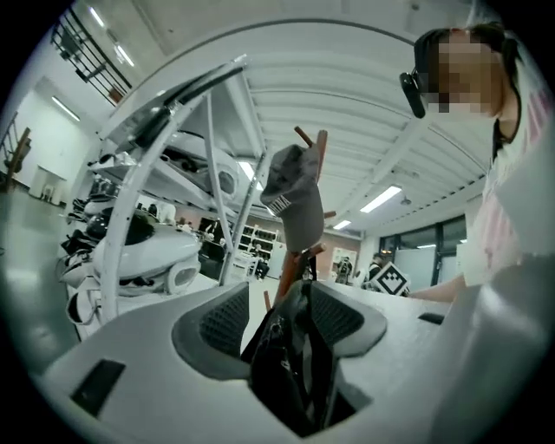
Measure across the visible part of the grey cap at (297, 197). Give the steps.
Physical span ≈ 12.5 cm
Edge pixels: (261, 201), (319, 196)
Span in the image = √((319 − 261)² + (201 − 196)²) = 58 px
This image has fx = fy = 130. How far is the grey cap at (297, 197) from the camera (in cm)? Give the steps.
Distance from the camera = focal length × physical span / span in the image = 130 × 12.5 / 58 = 28.0 cm
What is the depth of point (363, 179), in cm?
216.6
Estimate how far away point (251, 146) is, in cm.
72.6
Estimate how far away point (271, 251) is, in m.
4.77
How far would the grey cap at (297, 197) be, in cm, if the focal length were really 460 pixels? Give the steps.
Distance from the camera = focal length × physical span / span in the image = 460 × 12.5 / 58 = 99.1 cm
